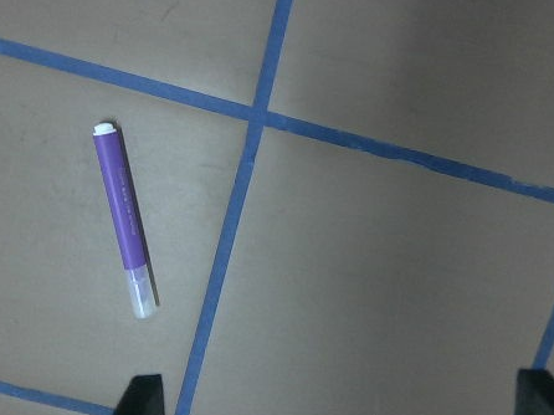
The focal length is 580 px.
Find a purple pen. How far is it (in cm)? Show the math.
Location: (116, 172)
Edges: (104, 123), (149, 316)
Apparent size = sqrt((149 - 104)**2 + (316 - 123)**2) = 198 px
Real size ~ 13.6 cm
Depth = focal length * real size / apparent size = 580 * 13.6 / 198 = 39.8 cm
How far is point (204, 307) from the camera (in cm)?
40.8
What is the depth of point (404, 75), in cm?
37.6
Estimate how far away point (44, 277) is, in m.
0.402
